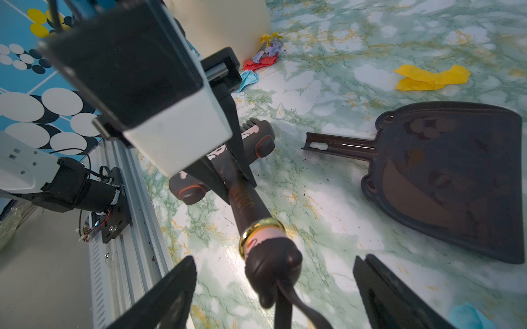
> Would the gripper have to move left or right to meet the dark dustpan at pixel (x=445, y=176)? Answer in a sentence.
The lateral correction needed for the dark dustpan at pixel (x=445, y=176) is to the right.
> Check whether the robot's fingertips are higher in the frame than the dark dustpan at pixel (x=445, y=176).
No.
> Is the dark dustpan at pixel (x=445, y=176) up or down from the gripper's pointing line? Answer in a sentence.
To aim directly at the dark dustpan at pixel (x=445, y=176), the end effector must shift, in its own frame, down.
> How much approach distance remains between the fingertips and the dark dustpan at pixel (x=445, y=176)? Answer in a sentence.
The remaining forward travel before the fingers are even with the dark dustpan at pixel (x=445, y=176) is 4.8 inches.
